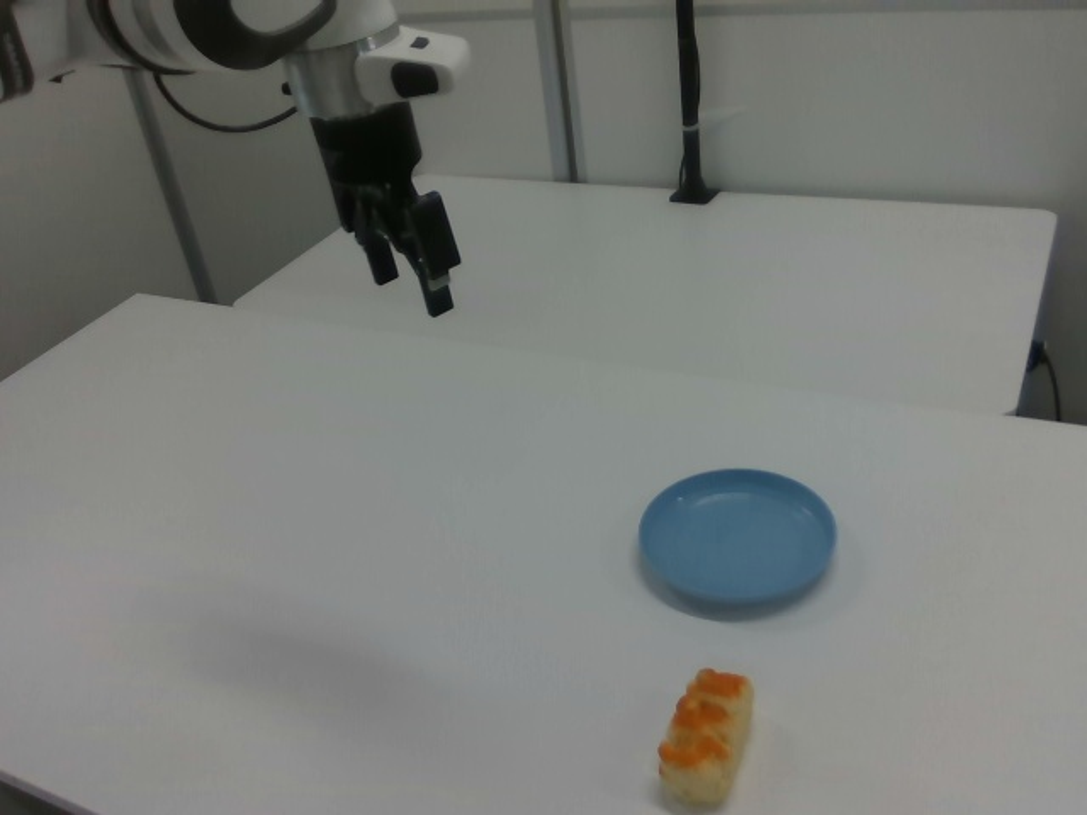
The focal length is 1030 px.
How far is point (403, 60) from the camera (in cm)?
71.7
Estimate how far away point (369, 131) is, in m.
0.75
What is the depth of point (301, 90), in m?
0.73
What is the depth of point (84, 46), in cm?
68.2
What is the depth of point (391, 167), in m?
0.77
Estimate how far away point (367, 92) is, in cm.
72.6
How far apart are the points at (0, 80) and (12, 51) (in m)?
0.02
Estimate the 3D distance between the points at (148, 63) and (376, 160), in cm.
16.5
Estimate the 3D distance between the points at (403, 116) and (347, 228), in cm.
14.5
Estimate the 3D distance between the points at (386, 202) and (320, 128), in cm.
7.2
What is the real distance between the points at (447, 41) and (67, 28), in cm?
25.2
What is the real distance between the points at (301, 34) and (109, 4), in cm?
12.1
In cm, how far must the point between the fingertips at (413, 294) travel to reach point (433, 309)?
5.1
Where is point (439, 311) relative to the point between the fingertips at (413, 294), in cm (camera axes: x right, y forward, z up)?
2.6, -4.4, -1.8
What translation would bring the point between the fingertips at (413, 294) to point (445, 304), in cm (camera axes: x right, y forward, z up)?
3.1, -4.6, -1.3
